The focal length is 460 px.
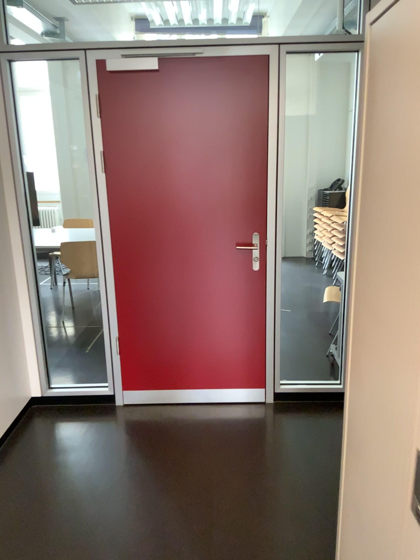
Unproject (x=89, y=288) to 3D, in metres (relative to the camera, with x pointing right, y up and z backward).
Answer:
(-1.16, -0.15, -4.52)

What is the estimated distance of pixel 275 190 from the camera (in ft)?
8.68

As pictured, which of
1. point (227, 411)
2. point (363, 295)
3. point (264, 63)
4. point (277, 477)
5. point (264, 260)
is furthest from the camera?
point (227, 411)

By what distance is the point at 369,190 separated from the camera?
110 centimetres

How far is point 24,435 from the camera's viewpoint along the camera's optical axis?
107 inches

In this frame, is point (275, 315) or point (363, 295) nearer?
point (363, 295)

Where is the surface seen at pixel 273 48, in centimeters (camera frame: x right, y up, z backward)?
(35, 122, -250)

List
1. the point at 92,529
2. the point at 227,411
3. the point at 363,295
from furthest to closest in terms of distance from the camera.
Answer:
the point at 227,411 > the point at 92,529 > the point at 363,295

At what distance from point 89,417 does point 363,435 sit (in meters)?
2.13

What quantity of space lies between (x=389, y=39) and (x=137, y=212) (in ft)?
6.48

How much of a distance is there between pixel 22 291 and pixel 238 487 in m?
1.70

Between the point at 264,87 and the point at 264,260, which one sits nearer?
the point at 264,87

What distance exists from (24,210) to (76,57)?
94cm

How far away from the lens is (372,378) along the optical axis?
1.10 metres

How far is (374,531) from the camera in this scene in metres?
1.08

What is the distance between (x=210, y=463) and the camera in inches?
96.9

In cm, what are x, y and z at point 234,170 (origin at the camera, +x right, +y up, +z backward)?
(14, 59, -267)

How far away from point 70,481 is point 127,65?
2.20m

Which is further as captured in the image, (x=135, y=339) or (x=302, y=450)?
(x=135, y=339)

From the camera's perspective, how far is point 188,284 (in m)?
2.84

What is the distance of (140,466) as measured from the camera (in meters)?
2.45

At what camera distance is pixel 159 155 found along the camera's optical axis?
2660 millimetres

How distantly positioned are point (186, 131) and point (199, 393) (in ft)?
5.33
